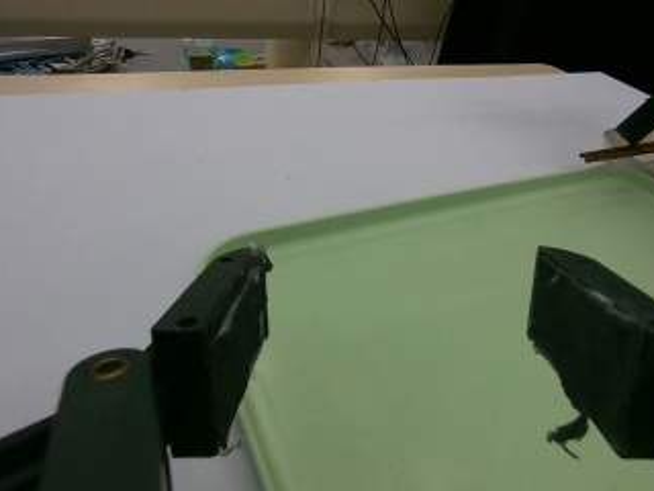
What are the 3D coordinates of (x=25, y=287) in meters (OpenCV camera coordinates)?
(-0.144, 0.020, 0.224)

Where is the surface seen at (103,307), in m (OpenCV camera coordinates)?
(-0.105, 0.030, 0.219)

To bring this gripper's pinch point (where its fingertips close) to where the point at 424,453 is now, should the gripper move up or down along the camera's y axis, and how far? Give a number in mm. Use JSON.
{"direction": "down", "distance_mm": 77}

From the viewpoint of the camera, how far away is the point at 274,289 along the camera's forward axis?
0.238 meters

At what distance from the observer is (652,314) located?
0.216 feet

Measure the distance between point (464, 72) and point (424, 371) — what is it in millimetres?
503

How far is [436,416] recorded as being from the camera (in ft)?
0.621

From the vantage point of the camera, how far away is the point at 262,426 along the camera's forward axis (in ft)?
0.591

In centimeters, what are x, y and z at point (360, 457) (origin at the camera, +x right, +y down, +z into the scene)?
(1.4, 8.3, 17.4)

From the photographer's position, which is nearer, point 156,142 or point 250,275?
point 250,275

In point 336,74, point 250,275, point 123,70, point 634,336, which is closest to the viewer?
point 634,336

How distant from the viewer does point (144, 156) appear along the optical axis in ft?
1.057

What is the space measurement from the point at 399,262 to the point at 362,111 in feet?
0.702

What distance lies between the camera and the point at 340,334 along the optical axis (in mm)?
219

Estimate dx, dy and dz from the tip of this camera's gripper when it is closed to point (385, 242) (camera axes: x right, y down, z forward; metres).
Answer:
(0.018, -0.009, 0.163)

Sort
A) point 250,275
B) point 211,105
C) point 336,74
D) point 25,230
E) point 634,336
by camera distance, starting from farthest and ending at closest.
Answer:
1. point 336,74
2. point 211,105
3. point 25,230
4. point 250,275
5. point 634,336

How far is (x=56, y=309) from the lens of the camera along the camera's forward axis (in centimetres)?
21.6

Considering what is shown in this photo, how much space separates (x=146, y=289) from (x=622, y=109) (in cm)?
58.1

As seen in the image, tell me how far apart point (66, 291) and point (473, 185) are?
0.914 feet

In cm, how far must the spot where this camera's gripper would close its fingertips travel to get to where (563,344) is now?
4.2

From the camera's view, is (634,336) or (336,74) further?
(336,74)

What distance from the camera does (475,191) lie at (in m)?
0.309

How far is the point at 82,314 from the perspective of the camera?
21.5cm

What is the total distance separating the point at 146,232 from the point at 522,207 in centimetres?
25.4

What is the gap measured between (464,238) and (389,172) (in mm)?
88

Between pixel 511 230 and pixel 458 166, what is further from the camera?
pixel 458 166

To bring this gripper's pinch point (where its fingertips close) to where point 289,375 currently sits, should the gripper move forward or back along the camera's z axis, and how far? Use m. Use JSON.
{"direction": "forward", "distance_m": 0.087}
